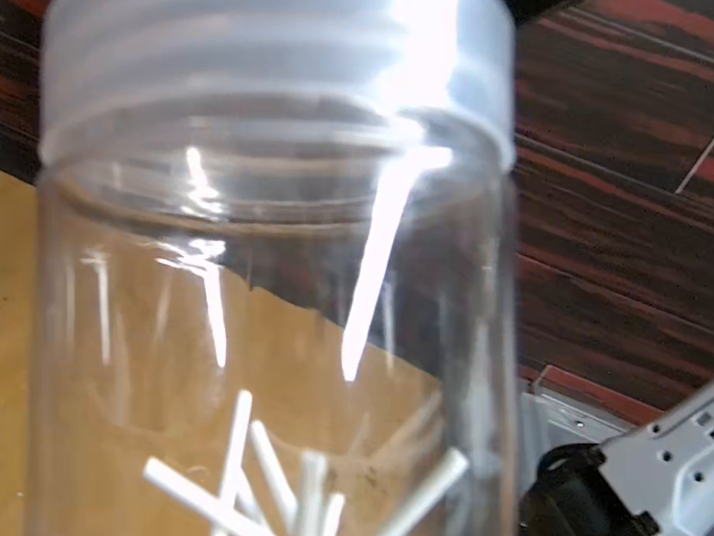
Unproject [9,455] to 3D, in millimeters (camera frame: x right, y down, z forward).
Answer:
(-265, 135, 398)

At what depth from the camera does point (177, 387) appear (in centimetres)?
6.1

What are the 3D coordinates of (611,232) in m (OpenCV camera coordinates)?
(0.248, -0.033, 0.653)

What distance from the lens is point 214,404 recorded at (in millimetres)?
61

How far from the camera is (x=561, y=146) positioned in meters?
0.622

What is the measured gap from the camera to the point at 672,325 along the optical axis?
2.255 ft

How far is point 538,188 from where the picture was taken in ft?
2.106

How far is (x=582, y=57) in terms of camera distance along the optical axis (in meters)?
0.589

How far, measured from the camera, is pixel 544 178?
63.8 cm

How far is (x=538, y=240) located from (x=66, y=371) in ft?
2.111

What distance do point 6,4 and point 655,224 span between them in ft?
2.458

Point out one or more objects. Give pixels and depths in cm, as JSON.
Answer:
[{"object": "jar", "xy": [274, 315], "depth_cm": 6.2}]

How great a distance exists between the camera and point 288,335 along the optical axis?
63mm
